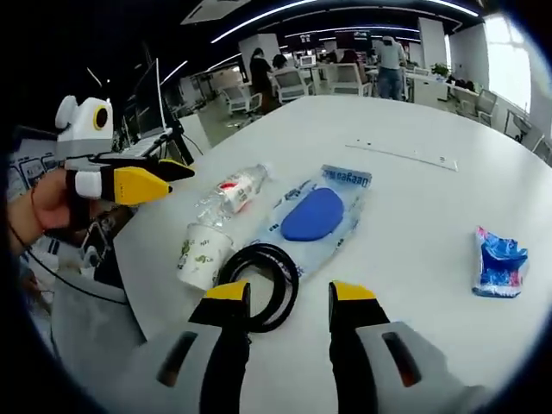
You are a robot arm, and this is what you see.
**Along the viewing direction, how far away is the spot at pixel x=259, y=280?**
Close to 0.215 m.

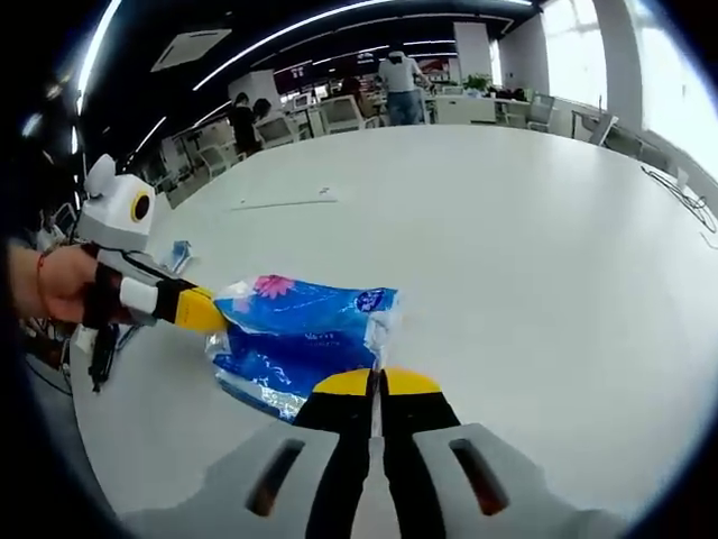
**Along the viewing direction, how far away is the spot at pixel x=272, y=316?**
Close to 0.160 m.

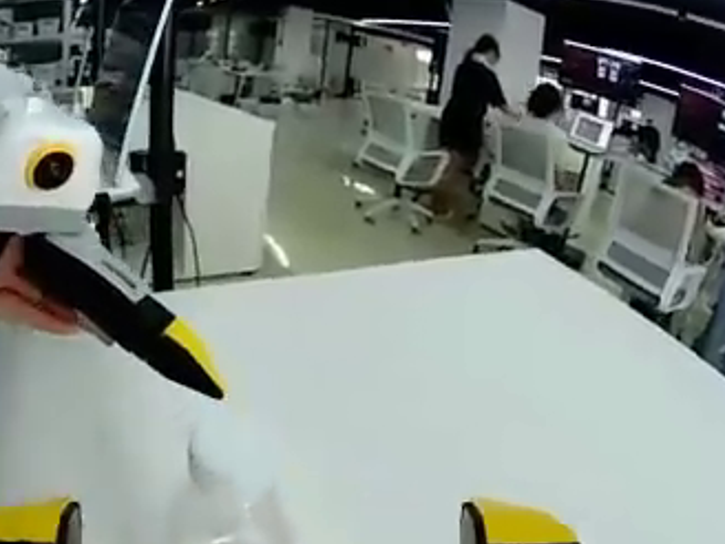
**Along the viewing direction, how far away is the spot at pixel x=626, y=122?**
Close to 3.281 m.

